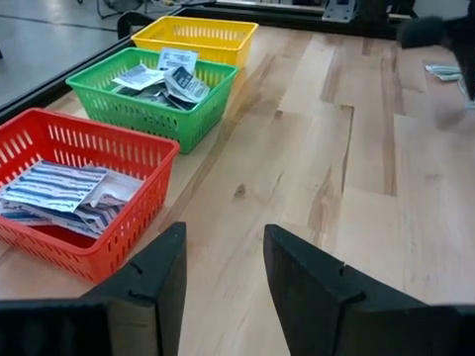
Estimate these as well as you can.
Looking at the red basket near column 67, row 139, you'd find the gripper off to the right in this shot.
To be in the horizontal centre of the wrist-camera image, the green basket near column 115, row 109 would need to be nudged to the right.
